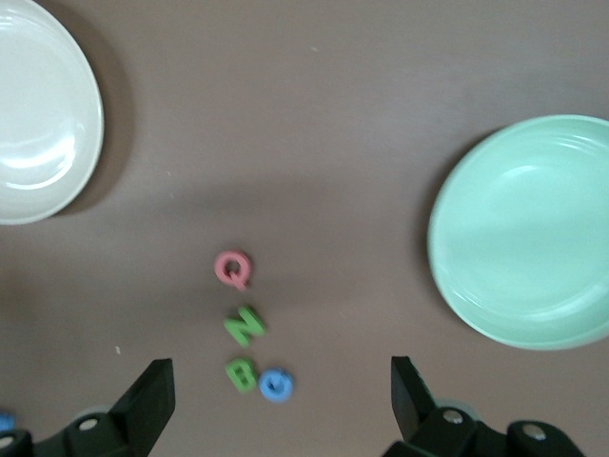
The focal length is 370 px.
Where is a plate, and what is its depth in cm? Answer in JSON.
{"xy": [519, 233], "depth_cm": 32.6}
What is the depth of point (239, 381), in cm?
37.1
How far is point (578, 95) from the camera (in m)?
0.306
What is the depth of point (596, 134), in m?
0.296
